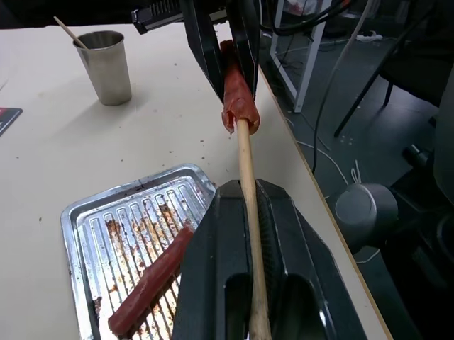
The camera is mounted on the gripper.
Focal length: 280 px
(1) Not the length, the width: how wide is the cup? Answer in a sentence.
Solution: That'd be about 53 mm.
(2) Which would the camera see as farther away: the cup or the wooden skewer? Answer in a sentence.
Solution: The cup is the more distant one.
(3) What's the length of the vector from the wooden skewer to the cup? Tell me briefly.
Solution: 341 mm or so.
